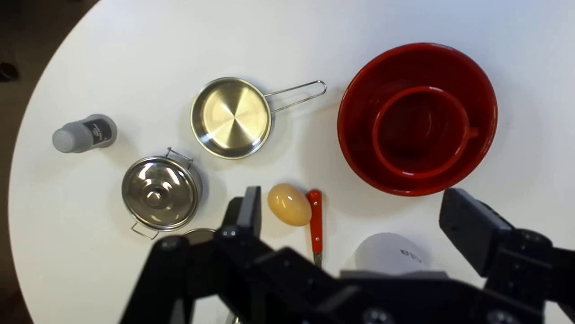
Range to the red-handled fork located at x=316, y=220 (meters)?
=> 0.435 m
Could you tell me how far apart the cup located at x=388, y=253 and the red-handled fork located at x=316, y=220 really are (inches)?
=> 3.9 in
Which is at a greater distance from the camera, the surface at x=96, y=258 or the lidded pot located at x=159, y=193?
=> the surface at x=96, y=258
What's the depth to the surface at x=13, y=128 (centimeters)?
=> 138.2 cm
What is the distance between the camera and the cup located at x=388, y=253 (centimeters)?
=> 39.4 cm
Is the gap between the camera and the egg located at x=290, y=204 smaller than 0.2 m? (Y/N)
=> N
